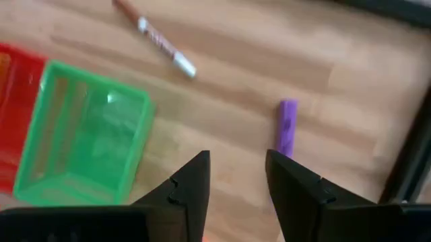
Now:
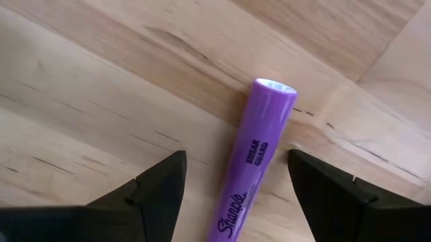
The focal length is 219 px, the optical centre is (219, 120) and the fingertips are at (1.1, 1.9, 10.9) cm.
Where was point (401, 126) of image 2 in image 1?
[349, 108]
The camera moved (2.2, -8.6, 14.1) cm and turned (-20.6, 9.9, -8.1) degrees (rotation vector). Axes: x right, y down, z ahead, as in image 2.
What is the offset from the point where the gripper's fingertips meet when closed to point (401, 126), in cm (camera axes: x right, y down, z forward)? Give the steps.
In image 1: (349, 108)
Lens distortion: small
Corrected for the turn = (349, 108) rotated by (20.6, -9.9, 8.1) degrees = (315, 45)
Parallax in x = 315 - 401 = -86 px
Pixels from centre = 315 - 219 = 96 px
Depth = (focal length × move right - pixels from centre × move ahead) / parallax = (219 × 2.2 - 96 × 14.1) / (-86) = (481.8 - 1353.6) / (-86) = -871.8 / (-86) = 10.1 cm
Right of the camera = (x - centre x) × depth / focal length = (401 - 219) × 10.1 / 219 = 8.4 cm
Down from the camera = (y - centre y) × depth / focal length = (126 - 120) × 10.1 / 219 = 0.3 cm
From the fingertips = (right, down, depth) - fingertips = (8.4, 0.3, 10.1) - (1.1, 1.9, 10.9) = (7.3, -1.6, -0.8) cm
Between the fingers? no
